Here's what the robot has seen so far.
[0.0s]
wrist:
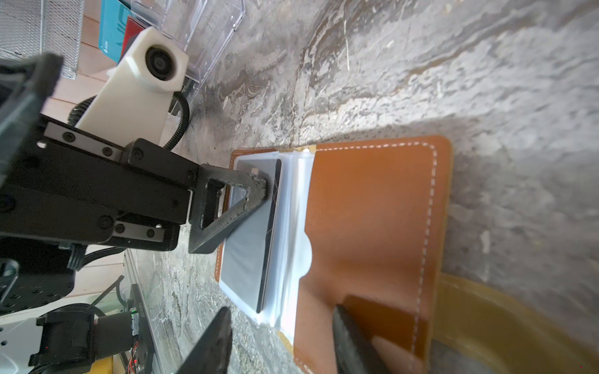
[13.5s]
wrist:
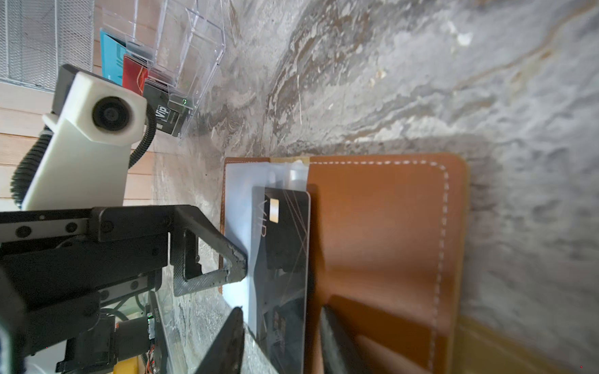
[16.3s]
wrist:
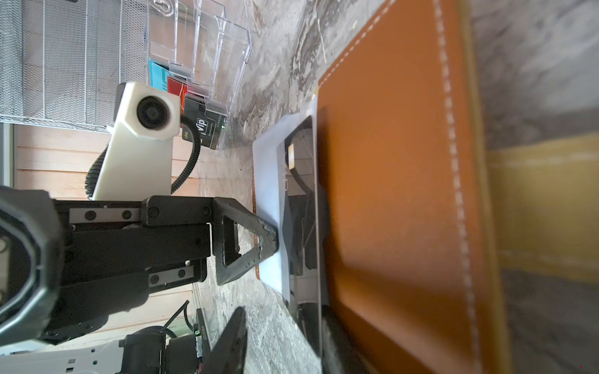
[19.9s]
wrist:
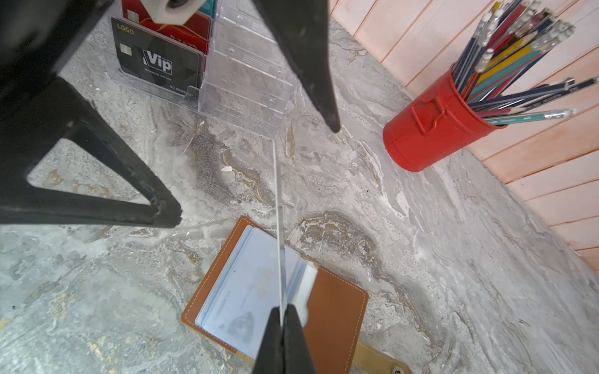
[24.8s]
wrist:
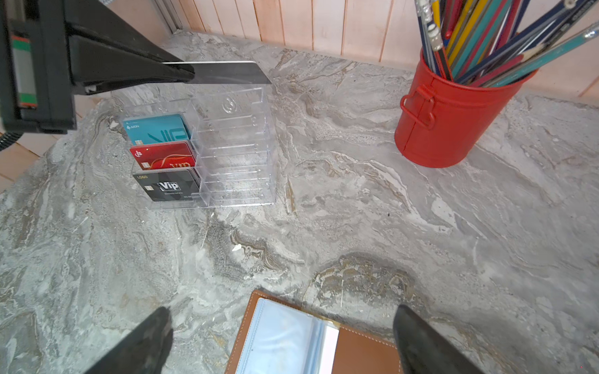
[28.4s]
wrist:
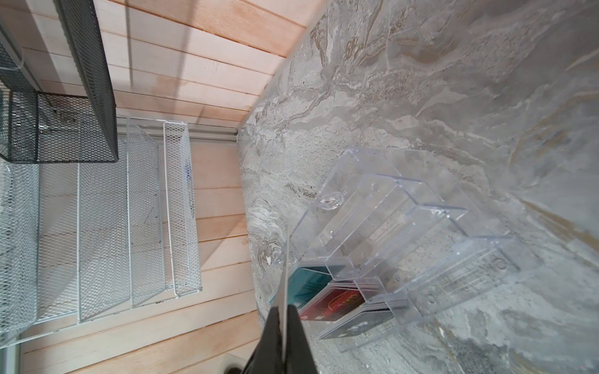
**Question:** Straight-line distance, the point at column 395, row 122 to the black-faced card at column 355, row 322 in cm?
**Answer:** From the point at column 395, row 122 to the black-faced card at column 355, row 322 it is 18.6 cm.

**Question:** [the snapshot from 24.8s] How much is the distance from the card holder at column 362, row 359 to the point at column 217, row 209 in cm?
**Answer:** From the card holder at column 362, row 359 to the point at column 217, row 209 it is 23.7 cm.

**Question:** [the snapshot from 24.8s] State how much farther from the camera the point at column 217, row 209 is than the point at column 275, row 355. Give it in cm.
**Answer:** Relative to the point at column 275, row 355, the point at column 217, row 209 is further back by 9.8 cm.

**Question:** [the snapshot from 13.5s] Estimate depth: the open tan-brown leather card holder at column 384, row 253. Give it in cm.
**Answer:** Along the camera's viewing axis, the open tan-brown leather card holder at column 384, row 253 is 7.8 cm out.

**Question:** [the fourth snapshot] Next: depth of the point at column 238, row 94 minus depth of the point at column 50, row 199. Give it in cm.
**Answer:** The point at column 238, row 94 is more remote from the camera than the point at column 50, row 199 by 19.6 cm.

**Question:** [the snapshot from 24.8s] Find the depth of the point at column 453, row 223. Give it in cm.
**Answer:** From the look of it, the point at column 453, row 223 is 27.7 cm from the camera.

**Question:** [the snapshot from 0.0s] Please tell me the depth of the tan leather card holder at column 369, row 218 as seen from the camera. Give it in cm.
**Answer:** Seen from the camera, the tan leather card holder at column 369, row 218 lies at a depth of 9.2 cm.

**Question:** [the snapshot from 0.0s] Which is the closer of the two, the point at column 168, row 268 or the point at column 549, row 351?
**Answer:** Of the point at column 168, row 268 and the point at column 549, row 351, the shallower in depth is the point at column 549, row 351.

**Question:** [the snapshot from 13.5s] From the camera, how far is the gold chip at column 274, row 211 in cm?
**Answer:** The distance from the camera to the gold chip at column 274, row 211 comes out to 11.9 cm.

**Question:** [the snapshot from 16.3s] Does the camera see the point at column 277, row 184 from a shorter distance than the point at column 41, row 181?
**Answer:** yes

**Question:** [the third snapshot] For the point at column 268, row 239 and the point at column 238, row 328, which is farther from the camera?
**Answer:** Out of the point at column 268, row 239 and the point at column 238, row 328, the one further from the camera is the point at column 268, row 239.

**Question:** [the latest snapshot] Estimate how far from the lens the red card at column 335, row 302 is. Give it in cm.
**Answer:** The range from the camera to the red card at column 335, row 302 is 22.8 cm.

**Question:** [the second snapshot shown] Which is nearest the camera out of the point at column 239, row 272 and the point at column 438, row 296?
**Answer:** Comparing the point at column 239, row 272 and the point at column 438, row 296, the smaller distance from the camera belongs to the point at column 438, row 296.

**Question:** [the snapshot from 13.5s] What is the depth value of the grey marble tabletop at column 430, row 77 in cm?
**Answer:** The distance between the lens and the grey marble tabletop at column 430, row 77 is 7.6 cm.

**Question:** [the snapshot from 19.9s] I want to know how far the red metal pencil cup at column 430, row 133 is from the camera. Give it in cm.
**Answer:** From the look of it, the red metal pencil cup at column 430, row 133 is 31.4 cm from the camera.

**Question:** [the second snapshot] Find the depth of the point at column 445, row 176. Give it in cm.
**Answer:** In camera coordinates, the point at column 445, row 176 has a depth of 6.7 cm.

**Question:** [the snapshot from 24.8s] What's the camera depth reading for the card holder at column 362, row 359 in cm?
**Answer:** The camera is separated from the card holder at column 362, row 359 by 21.1 cm.

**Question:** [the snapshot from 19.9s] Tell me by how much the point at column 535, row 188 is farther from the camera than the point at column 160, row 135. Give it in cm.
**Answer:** The point at column 535, row 188 sits deeper in the scene than the point at column 160, row 135, by 24.6 cm.

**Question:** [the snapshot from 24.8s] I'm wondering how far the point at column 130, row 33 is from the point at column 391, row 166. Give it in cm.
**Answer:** Measured point to point, the point at column 391, row 166 and the point at column 130, row 33 are 30.1 cm apart.

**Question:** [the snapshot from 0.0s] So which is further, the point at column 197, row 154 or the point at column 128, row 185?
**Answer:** In terms of distance to the camera, between the point at column 197, row 154 and the point at column 128, row 185 the larger belongs to the point at column 197, row 154.

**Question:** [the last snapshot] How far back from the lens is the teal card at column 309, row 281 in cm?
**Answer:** Along the camera's viewing axis, the teal card at column 309, row 281 is 22.1 cm out.

